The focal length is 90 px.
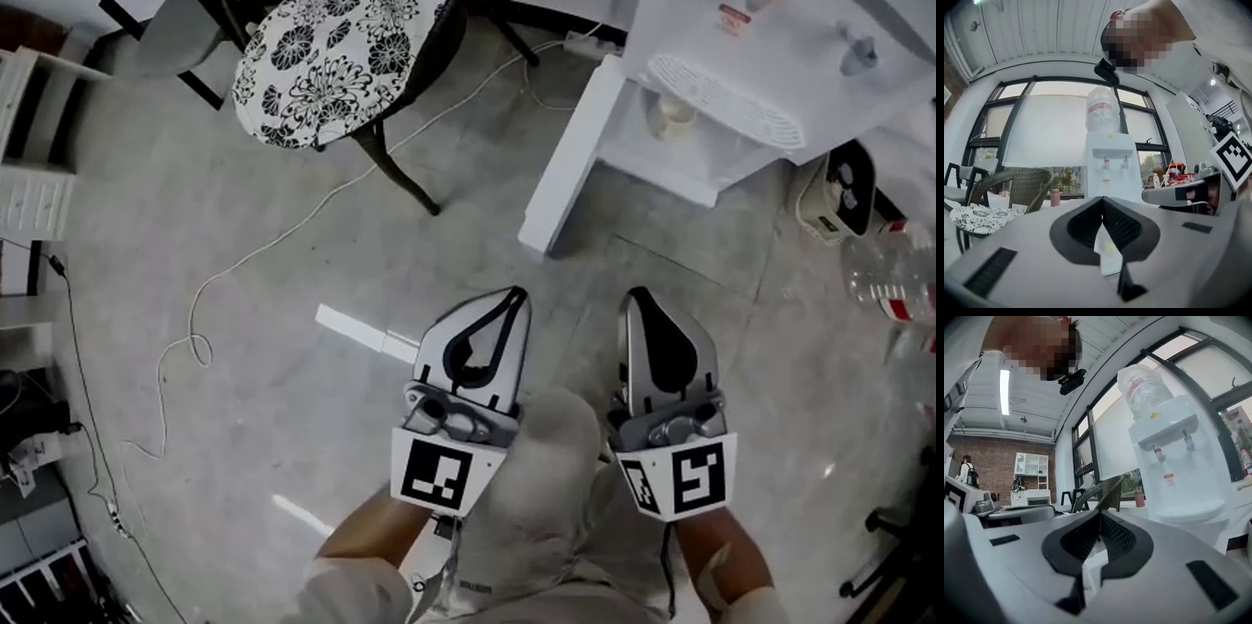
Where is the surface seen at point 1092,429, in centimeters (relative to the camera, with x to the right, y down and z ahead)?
(-12.6, -85.2, 180.1)

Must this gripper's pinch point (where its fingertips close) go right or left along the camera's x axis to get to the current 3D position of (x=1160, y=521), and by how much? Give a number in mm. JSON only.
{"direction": "right", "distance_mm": 222}

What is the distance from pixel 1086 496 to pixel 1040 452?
9.599 feet

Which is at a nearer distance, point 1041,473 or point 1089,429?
point 1089,429

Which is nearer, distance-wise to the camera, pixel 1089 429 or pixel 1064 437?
pixel 1089 429

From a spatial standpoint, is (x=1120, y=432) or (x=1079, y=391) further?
(x=1079, y=391)

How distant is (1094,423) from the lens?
183.6 centimetres

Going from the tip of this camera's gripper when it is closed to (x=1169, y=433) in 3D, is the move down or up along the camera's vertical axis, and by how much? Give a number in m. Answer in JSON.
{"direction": "up", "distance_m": 0.182}

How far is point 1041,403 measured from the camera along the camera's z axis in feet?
6.111

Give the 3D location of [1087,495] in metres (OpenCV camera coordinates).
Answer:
(-0.107, 0.251, 0.893)

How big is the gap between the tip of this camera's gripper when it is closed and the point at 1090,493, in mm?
811

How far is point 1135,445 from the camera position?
36.3cm

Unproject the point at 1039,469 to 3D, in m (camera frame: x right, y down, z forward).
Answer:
(-1.858, 0.000, 2.618)

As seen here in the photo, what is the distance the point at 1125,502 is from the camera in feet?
3.292

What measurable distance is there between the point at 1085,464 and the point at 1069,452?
675 millimetres

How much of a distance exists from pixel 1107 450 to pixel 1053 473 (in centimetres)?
234.1

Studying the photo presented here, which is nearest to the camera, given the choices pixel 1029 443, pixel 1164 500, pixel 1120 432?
pixel 1164 500

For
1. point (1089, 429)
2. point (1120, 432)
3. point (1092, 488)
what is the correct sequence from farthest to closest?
1. point (1089, 429)
2. point (1120, 432)
3. point (1092, 488)

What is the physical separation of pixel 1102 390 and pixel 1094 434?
101.8 centimetres

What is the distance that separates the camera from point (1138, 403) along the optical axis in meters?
0.380

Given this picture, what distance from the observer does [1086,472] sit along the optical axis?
194.4cm

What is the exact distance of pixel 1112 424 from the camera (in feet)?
4.588

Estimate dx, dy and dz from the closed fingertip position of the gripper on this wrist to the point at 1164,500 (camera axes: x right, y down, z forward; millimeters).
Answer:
(247, 68, 169)

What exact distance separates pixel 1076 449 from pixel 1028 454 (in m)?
1.583

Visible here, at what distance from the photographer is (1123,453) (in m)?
1.234

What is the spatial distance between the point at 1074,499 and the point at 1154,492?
0.751 m

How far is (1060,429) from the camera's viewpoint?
9.024ft
